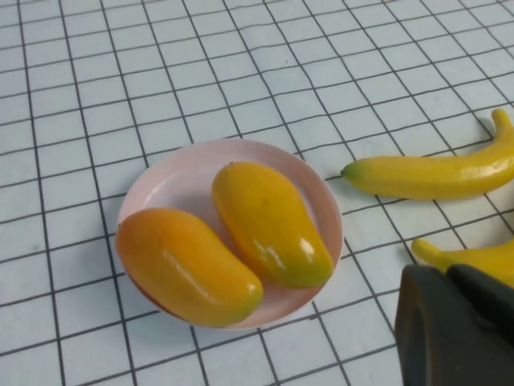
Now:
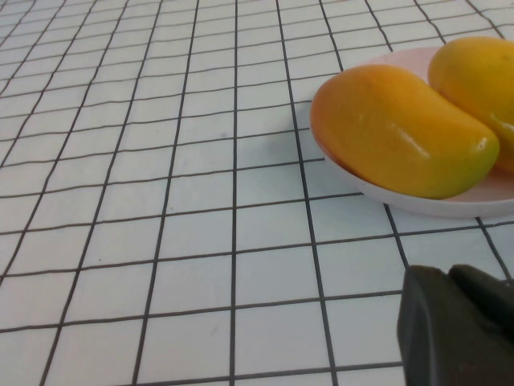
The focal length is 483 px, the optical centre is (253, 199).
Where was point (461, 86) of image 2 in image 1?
[236, 222]
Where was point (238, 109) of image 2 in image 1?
[46, 211]
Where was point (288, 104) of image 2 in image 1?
[96, 202]
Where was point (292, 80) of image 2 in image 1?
[97, 166]
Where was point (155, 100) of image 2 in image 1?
out of view
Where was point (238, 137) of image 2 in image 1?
[50, 250]
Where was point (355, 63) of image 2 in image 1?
[155, 142]
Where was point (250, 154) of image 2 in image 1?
[65, 271]
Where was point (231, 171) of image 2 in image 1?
[50, 294]
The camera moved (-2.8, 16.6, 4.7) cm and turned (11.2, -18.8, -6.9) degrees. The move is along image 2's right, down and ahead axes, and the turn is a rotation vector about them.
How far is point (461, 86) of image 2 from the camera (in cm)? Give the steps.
In image 1: (236, 222)
Lens distortion: small
Without the rotation = (236, 222) rotated by (-11.2, 18.8, 6.9) degrees = (392, 330)
Disparity in y = 330 - 86 = 244 px
Pixels from centre = 330 - 199 = 131 px
Depth = (focal length * move down - pixels from centre * move ahead) / disparity = (483 * 16.6 - 131 * 4.7) / 244 = (8017.8 - 615.7) / 244 = 7402.1 / 244 = 30.3 cm
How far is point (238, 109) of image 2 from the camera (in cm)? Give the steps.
In image 1: (46, 211)
Lens distortion: small
Without the rotation = (46, 211) rotated by (-11.2, 18.8, 6.9) degrees = (208, 288)
Disparity in y = 288 - 109 = 179 px
Pixels from centre = 288 - 199 = 89 px
Depth = (focal length * move down - pixels from centre * move ahead) / disparity = (483 * 16.6 - 89 * 4.7) / 179 = (8017.8 - 418.3) / 179 = 7599.5 / 179 = 42.5 cm
